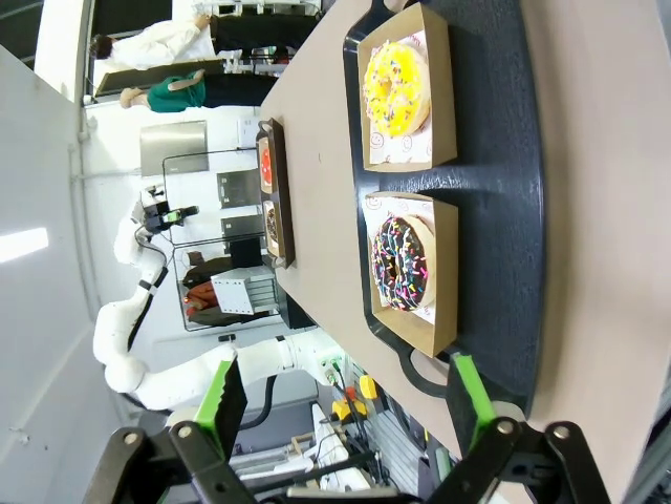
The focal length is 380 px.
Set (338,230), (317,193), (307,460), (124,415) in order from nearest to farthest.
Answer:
1. (338,230)
2. (317,193)
3. (307,460)
4. (124,415)

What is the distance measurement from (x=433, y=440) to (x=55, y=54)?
176.88 inches

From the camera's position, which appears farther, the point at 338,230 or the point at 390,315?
the point at 338,230

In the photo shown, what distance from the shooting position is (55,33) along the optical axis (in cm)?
266.0

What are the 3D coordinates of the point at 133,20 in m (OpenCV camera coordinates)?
(-2.227, -2.650, 3.157)

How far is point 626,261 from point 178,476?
0.241m

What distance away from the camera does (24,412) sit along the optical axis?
66.89 inches

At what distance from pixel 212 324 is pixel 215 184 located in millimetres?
1622

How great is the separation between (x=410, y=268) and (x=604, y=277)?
0.177m

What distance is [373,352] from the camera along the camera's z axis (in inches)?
22.28

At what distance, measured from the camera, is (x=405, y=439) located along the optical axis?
2.708ft

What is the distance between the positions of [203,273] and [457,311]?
400.5 centimetres

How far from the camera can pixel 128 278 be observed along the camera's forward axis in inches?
149.47

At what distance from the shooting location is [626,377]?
181 mm

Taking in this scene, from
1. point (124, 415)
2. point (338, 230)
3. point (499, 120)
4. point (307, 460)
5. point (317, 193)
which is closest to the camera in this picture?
point (499, 120)

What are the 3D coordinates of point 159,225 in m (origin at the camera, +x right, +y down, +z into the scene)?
(-0.520, -0.109, 1.037)

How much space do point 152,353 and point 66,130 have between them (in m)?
2.700

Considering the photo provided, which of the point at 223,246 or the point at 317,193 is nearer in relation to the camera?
the point at 317,193

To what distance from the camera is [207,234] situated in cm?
415.3

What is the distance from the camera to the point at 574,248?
0.216m

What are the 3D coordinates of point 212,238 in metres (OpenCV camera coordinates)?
(-1.416, -0.266, 4.186)

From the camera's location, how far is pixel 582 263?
210 mm
